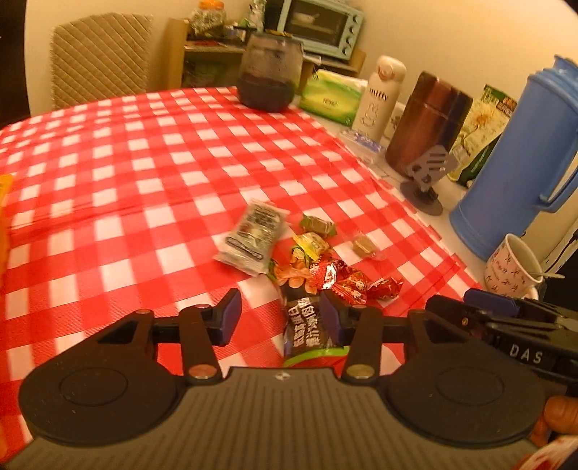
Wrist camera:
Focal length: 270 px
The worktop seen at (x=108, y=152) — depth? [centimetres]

31.0 centimetres

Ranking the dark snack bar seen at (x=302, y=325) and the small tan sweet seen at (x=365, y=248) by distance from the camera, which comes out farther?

the small tan sweet

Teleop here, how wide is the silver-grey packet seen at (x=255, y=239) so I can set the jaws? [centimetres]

4.0 centimetres

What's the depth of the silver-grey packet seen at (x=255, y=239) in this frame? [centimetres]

23.7 centimetres

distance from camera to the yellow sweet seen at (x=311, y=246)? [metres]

0.245 metres

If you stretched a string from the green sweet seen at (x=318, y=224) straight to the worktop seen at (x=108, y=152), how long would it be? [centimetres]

30.0 centimetres

